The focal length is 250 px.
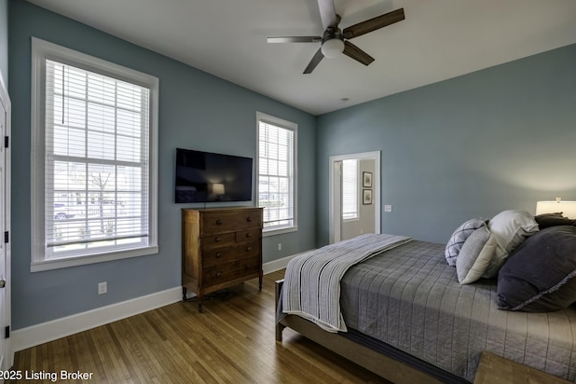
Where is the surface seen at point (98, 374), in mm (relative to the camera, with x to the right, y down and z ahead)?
(-1414, 1359, 1830)

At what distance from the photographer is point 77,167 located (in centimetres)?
240

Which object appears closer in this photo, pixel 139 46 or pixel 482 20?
pixel 482 20

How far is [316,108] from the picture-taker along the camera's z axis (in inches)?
191

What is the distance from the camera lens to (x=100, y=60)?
2.53 metres

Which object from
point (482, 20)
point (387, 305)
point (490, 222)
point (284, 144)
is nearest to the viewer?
point (387, 305)

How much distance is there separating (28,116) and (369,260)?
3.21 metres

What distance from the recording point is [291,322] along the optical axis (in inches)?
85.5

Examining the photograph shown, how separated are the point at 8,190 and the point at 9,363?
130cm

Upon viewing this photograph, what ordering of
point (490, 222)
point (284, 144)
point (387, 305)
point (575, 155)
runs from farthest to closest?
point (284, 144), point (575, 155), point (490, 222), point (387, 305)

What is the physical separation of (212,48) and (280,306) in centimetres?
286

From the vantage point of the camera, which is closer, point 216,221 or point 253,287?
point 216,221

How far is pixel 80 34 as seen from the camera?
243 cm

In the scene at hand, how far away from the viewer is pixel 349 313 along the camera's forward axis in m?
1.79

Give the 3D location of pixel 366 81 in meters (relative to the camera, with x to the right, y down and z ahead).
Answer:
(1.15, -1.62, 3.68)

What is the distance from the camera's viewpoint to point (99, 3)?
2.18 meters

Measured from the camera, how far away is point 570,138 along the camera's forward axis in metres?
2.84

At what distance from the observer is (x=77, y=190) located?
2400mm

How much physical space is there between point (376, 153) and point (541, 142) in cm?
201

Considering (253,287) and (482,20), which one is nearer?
(482,20)

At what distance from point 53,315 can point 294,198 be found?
3.56 m

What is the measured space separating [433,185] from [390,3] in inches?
102

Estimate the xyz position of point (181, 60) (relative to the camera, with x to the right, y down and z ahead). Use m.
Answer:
(-1.34, -1.65, 3.12)
